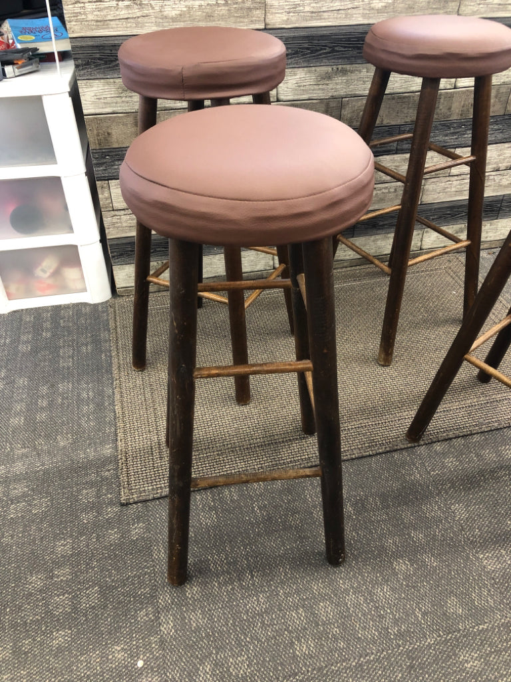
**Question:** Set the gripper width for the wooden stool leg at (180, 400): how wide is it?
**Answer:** 0.04 metres

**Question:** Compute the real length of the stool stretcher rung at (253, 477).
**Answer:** 0.23 metres

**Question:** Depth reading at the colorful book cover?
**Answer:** 1.92 metres

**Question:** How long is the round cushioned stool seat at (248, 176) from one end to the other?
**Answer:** 0.36 metres

